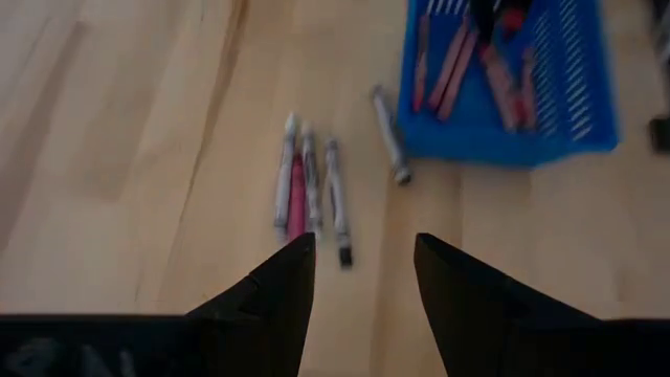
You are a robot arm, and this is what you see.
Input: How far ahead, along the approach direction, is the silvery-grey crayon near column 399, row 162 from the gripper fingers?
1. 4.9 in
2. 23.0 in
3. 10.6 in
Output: 1
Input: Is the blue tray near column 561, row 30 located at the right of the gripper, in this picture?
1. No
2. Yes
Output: 2
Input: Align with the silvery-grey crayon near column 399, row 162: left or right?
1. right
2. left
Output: 1
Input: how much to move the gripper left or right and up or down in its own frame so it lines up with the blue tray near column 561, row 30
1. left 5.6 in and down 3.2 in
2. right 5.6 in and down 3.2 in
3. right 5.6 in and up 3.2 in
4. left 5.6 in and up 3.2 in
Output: 3
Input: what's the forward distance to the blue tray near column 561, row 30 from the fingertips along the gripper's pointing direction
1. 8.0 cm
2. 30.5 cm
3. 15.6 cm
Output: 3
